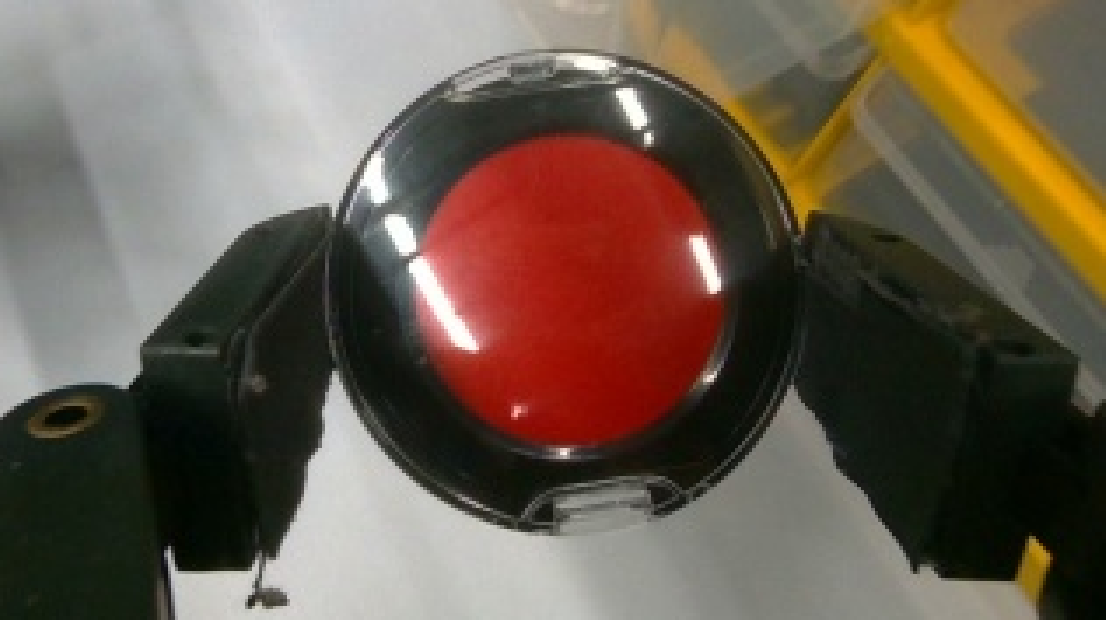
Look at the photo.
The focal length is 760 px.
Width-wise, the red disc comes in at 3.3 cm.
